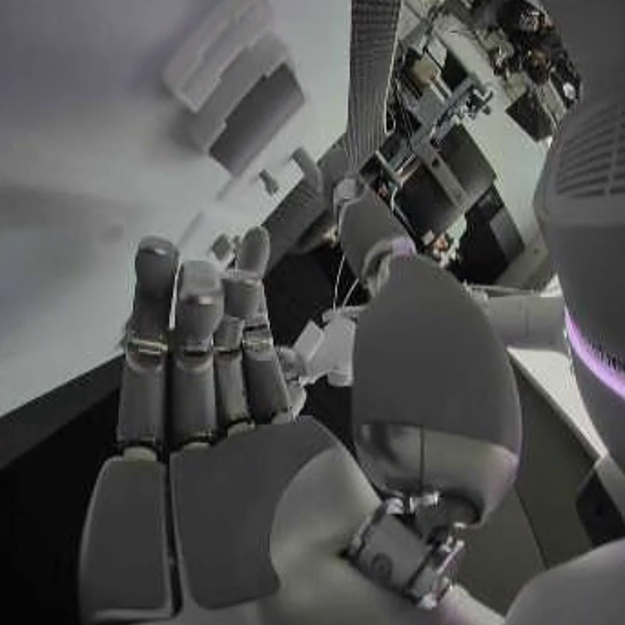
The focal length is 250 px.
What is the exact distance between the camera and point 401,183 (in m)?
1.09

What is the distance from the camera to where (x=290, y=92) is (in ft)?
0.36

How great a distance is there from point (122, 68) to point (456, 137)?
4.605 ft

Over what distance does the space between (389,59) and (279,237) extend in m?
0.35

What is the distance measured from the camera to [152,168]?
0.11 meters

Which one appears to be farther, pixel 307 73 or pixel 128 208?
pixel 307 73

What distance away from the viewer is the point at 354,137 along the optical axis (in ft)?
1.23

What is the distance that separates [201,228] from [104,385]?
272 millimetres

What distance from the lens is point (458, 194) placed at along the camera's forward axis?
1030 millimetres

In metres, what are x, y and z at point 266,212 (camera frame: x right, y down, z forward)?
(-0.064, -0.113, 0.328)

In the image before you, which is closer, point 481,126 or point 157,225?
point 157,225

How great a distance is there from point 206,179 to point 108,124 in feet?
0.31

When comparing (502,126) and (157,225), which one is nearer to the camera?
(157,225)

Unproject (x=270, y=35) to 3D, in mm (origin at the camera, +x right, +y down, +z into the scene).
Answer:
(-20, -116, 93)

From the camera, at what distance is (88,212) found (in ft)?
0.30

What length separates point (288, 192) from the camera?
1.099ft

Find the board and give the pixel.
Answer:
[28,115]

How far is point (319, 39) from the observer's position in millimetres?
126
